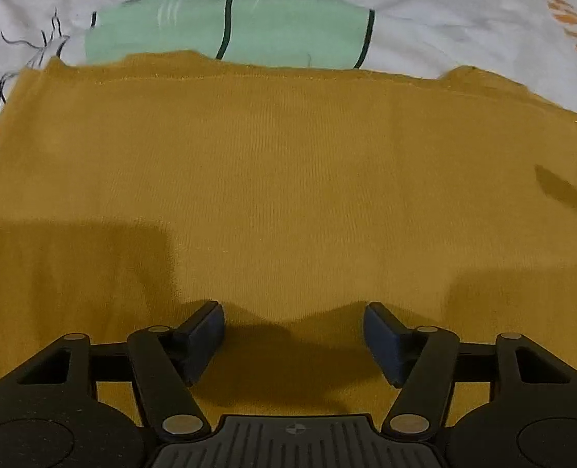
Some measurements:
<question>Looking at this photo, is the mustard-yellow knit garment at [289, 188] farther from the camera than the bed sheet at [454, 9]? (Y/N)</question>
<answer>N.</answer>
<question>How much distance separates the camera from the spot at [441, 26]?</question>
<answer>Approximately 25.8 centimeters.</answer>
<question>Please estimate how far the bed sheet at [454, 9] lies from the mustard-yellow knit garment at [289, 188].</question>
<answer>Approximately 26.0 centimeters.</answer>
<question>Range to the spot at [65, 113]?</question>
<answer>Approximately 18.9 centimeters.</answer>
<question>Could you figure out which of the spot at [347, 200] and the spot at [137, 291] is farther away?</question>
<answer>The spot at [347, 200].</answer>
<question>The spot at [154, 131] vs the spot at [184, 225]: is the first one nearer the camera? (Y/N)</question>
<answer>N.</answer>
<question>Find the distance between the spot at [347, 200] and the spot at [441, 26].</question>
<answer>Approximately 19.9 centimeters.</answer>
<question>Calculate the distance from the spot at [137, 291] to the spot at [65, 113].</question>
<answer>Approximately 12.4 centimeters.</answer>
